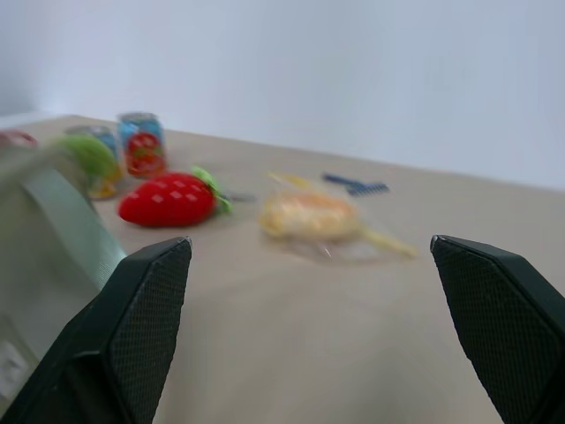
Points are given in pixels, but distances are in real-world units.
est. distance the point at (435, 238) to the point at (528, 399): 4.7 cm
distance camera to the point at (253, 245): 36.0 cm
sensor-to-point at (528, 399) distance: 6.4 cm
